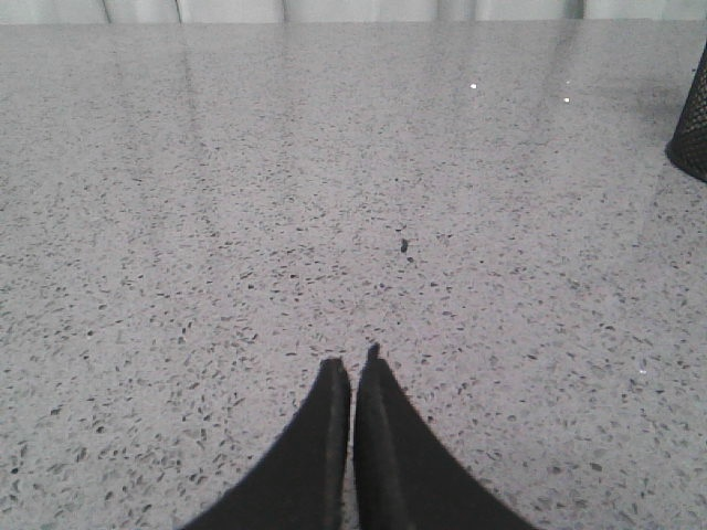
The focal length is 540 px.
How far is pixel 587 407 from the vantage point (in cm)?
16.3

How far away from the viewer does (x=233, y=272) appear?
0.22 m

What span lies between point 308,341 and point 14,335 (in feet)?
0.34

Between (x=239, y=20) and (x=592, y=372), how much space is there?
51.2 cm

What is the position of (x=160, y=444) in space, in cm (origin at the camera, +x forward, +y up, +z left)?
(15.4, -5.7, 5.5)

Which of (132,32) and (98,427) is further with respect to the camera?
(132,32)

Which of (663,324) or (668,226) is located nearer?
(663,324)

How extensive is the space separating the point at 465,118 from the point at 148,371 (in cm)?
25.5

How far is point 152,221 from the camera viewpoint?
0.820ft

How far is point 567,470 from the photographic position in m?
0.15

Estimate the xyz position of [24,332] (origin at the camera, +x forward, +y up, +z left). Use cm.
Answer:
(19.0, -3.2, 11.5)

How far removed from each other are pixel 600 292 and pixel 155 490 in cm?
16.6

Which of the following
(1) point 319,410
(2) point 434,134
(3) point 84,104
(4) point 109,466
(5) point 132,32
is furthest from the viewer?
(5) point 132,32

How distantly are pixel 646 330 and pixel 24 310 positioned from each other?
0.729 ft

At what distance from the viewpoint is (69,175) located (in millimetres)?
288

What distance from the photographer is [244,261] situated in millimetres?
224

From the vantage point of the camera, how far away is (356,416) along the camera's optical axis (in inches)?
4.14

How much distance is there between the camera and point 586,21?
1.829 ft

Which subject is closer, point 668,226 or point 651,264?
point 651,264

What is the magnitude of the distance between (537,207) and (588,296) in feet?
0.21

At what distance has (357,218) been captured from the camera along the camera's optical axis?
0.823 feet

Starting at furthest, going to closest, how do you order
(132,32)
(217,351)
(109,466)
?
1. (132,32)
2. (217,351)
3. (109,466)

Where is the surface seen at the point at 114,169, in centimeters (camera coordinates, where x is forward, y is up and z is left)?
(29.3, 3.8, 12.9)
